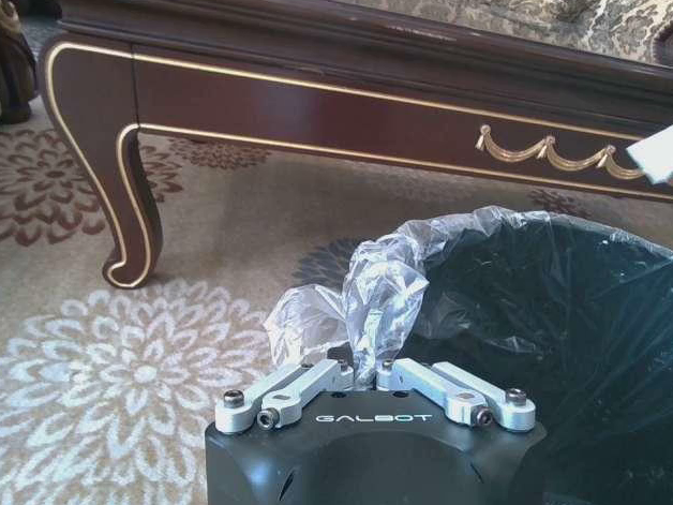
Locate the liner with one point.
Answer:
[368, 294]

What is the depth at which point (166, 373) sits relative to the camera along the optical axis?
0.631 metres

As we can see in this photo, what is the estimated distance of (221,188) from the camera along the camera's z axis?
1.065m

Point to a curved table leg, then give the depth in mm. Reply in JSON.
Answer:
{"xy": [129, 197], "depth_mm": 642}

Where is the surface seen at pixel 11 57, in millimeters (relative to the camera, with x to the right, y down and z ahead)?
(-809, -485, 1050)

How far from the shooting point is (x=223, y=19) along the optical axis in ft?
1.596

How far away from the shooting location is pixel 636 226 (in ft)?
4.399

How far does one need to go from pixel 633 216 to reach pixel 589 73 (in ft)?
3.578

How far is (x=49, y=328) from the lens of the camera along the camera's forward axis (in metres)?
0.656

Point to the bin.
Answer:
(551, 316)

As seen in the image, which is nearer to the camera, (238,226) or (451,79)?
(451,79)

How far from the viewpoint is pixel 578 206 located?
1.344 m

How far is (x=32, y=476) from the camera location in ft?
1.609

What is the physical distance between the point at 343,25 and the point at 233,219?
571mm

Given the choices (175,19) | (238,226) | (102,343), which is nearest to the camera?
(175,19)

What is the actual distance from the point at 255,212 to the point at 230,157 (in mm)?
291

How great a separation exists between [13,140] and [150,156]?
1.097ft

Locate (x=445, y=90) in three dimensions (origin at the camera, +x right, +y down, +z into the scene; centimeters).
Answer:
(14.4, -21.5, 56.1)

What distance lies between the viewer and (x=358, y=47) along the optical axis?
52.0 cm
